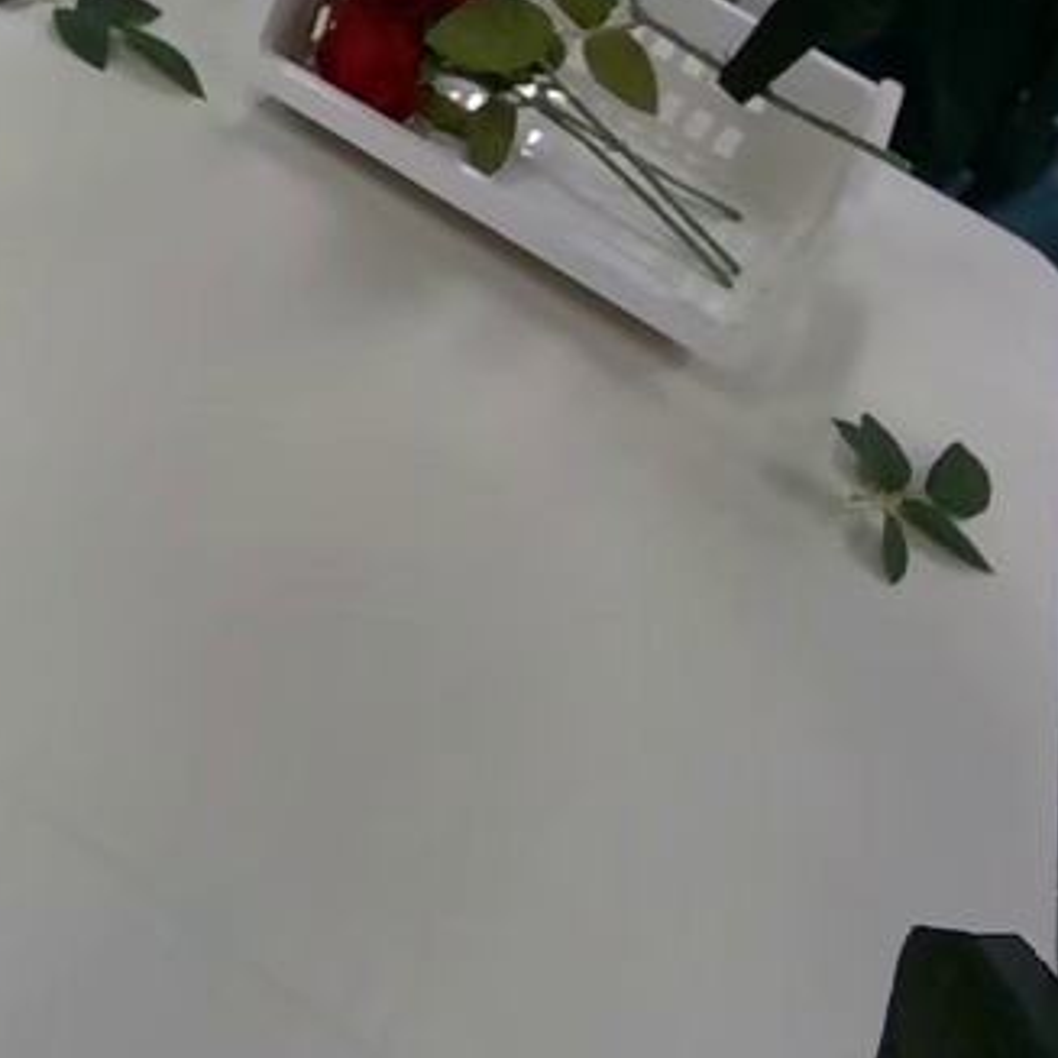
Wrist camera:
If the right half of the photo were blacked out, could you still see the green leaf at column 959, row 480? No.
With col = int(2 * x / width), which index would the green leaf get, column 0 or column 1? Column 1.
